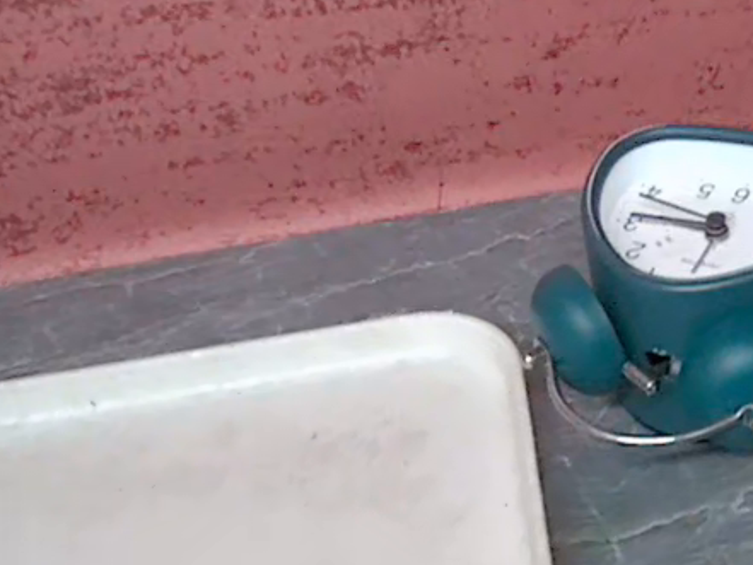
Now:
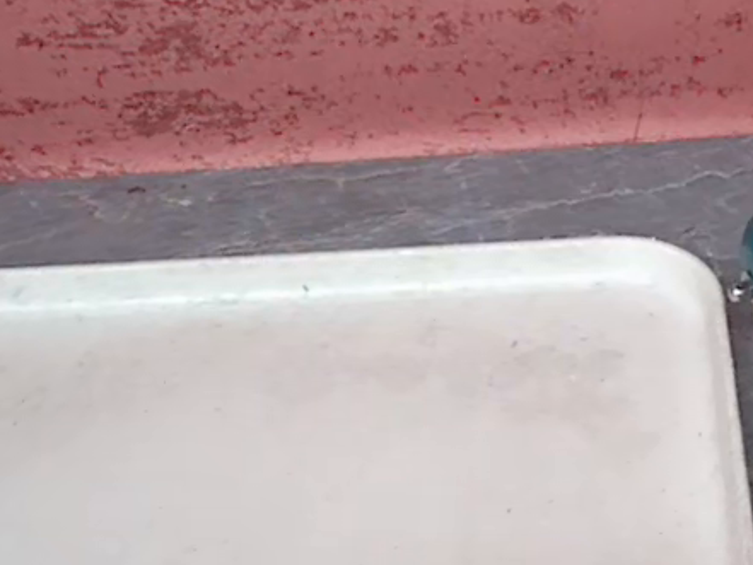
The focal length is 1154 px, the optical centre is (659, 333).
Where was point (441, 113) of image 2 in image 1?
[234, 203]
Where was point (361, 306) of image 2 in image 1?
[153, 415]
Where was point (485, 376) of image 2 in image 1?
[285, 473]
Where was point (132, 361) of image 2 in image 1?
out of view
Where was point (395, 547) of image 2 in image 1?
out of view
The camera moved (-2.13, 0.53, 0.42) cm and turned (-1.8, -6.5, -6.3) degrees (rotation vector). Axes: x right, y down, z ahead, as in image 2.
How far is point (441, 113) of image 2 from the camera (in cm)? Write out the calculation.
Same point in image 1: (234, 203)
Lens distortion: small, but non-square pixels can throw off triangulation
Depth ≈ 47.9 cm
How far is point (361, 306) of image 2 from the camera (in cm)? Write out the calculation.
Same point in image 1: (153, 415)
Lens distortion: small
Without the rotation = (153, 415) rotated by (1.8, 6.5, 6.3) degrees = (299, 329)
Parallax in x = 299 - 361 = -62 px
Pixels from centre = 299 - 659 = -360 px
Depth = (focal length * move right - pixels from centre * move ahead) / parallax = (1154 * (-2.13) - (-360) * 0.42) / (-62) = (-2458.02 - (-151.2)) / (-62) = -2306.82 / (-62) = 37.2 cm
